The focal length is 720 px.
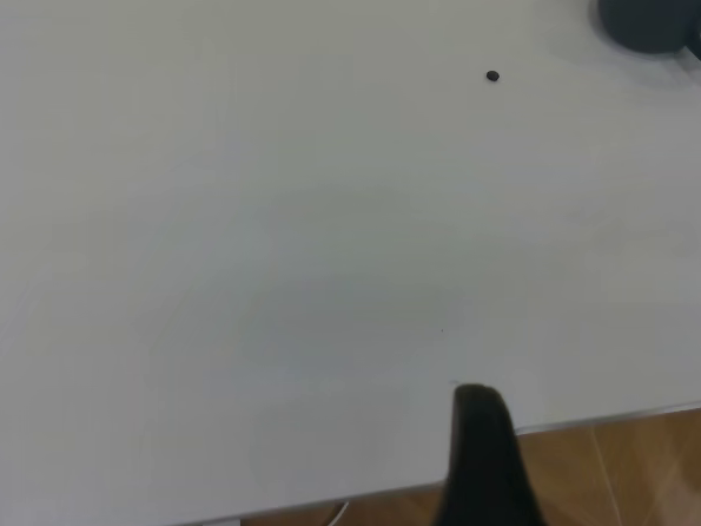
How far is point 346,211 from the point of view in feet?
1.634

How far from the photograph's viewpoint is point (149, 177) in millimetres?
516

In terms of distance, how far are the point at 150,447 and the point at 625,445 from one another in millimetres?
948

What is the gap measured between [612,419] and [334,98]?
29.6 centimetres

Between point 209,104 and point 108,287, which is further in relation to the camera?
point 209,104

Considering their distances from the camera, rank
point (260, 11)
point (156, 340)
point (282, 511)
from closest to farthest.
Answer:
point (282, 511), point (156, 340), point (260, 11)

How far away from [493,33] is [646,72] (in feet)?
0.387

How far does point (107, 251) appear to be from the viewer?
490 mm

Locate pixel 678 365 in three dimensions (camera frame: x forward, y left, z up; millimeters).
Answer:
(442, -200, -63)

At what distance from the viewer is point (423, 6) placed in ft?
1.902

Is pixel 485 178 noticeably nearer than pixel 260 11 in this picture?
Yes

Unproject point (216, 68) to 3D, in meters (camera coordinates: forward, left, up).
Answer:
(0.558, 0.103, 0.148)

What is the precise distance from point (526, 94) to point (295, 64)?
0.176 meters

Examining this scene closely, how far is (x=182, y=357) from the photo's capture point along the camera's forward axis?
17.90 inches

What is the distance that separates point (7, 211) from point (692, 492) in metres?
1.100

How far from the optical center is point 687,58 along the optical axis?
547 mm

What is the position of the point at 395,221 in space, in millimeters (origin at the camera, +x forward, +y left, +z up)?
(493, -31, 29)

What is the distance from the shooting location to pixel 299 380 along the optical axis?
1.462 ft

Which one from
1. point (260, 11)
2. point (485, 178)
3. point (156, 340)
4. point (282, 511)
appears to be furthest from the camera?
point (260, 11)

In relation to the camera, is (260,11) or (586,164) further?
(260,11)

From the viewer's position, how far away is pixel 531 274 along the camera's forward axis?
472mm

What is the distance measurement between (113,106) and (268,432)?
27.6 cm

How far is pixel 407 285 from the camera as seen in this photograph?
47.2 centimetres
